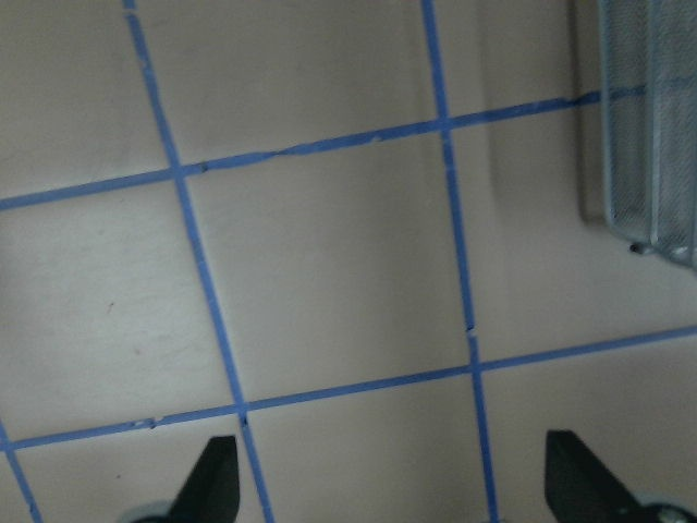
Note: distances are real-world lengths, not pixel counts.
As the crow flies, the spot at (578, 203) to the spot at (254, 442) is 39.9 centimetres.
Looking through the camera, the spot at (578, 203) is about 46.4 centimetres away.
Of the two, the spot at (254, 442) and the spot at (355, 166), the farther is the spot at (254, 442).
